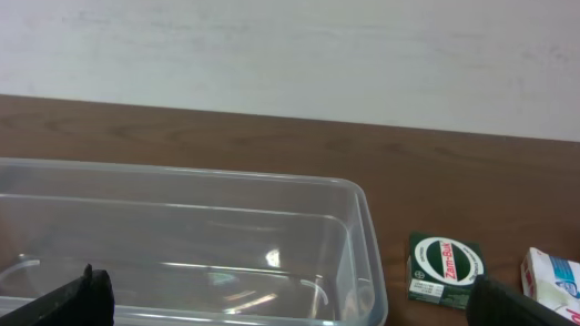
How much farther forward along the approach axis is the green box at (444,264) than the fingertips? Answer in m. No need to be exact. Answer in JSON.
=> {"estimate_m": 0.17}
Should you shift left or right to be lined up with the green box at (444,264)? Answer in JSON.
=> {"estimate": "right"}
